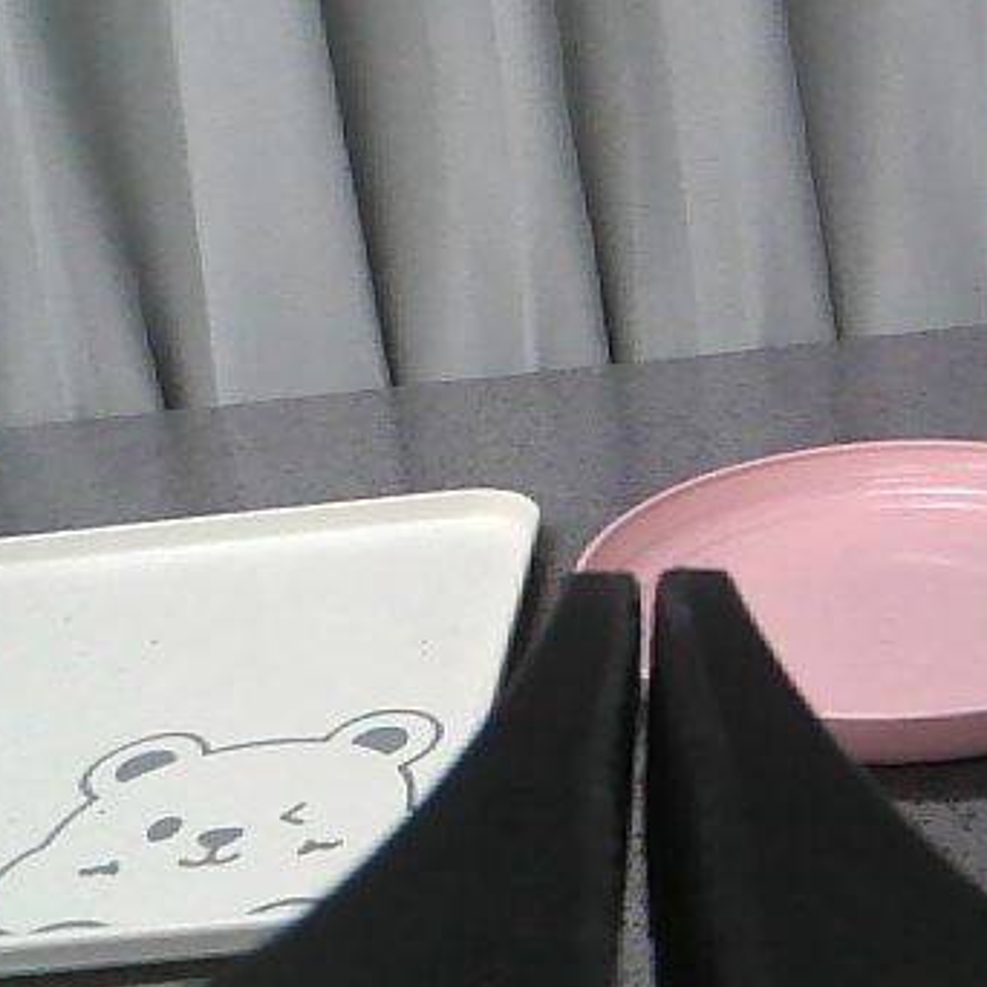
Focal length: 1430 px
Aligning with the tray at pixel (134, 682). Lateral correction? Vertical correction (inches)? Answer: Left by 6.6 inches and down by 8.5 inches
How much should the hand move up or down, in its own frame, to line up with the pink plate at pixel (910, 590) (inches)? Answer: Down by 7.2 inches
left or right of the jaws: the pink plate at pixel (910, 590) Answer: Right
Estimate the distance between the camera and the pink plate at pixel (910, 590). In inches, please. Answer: 18.6 inches
